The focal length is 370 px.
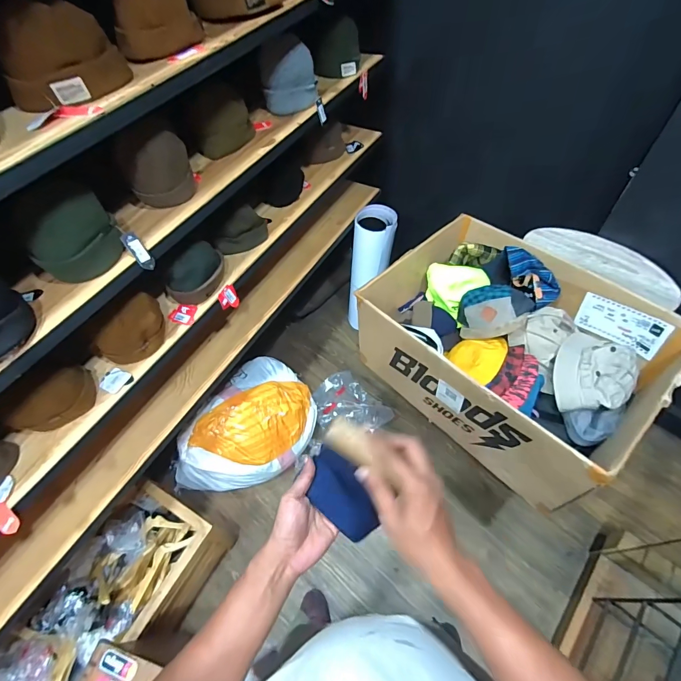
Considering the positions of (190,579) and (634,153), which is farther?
(190,579)

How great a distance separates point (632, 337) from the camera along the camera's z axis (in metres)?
1.014

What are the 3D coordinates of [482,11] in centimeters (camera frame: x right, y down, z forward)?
(38.8, -90.1, 101.5)

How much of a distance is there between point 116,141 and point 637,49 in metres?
1.131

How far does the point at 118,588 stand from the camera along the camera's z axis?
1197mm

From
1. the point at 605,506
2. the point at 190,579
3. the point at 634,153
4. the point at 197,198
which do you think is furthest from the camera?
the point at 605,506

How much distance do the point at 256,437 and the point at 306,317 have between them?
82.0cm

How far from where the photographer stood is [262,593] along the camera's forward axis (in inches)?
16.97

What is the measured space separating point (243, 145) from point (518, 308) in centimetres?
82.7

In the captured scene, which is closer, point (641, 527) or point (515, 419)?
point (515, 419)

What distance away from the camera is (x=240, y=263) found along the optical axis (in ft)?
3.297

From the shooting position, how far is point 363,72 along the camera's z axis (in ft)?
3.574

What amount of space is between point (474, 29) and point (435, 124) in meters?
0.254

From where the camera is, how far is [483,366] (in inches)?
37.33

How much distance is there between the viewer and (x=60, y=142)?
21.31 inches

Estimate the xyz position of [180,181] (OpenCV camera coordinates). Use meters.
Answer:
(-0.333, -0.330, 0.773)

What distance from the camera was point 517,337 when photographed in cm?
102.9

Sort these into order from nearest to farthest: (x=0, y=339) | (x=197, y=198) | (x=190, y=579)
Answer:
(x=0, y=339) < (x=197, y=198) < (x=190, y=579)

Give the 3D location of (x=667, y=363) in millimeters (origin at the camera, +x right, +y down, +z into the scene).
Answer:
(839, 58, 954)

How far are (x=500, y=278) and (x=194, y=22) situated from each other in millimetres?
960

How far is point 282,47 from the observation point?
0.894 meters

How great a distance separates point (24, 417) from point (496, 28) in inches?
58.01
